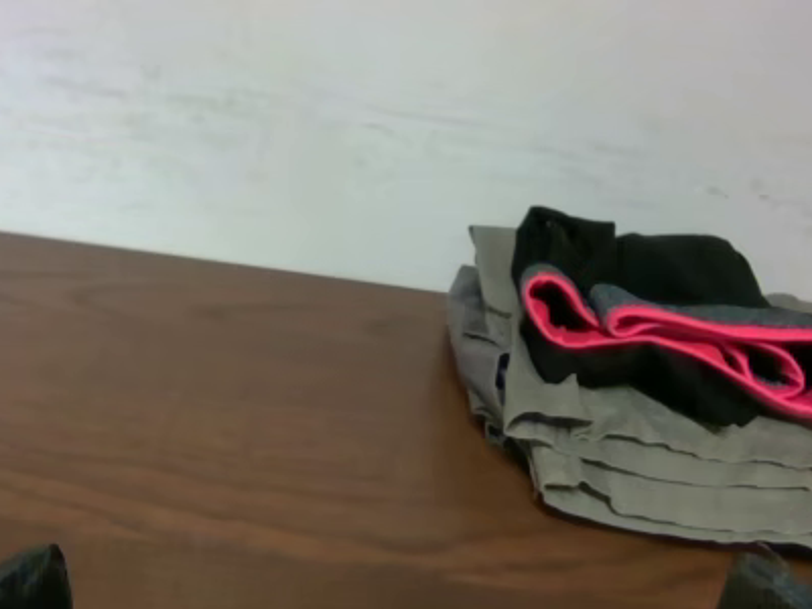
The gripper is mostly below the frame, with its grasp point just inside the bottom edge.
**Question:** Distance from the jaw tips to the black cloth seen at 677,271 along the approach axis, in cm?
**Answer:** 36.7 cm

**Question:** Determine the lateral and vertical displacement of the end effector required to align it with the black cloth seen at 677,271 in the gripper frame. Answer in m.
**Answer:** 0.192 m right and 0.059 m down

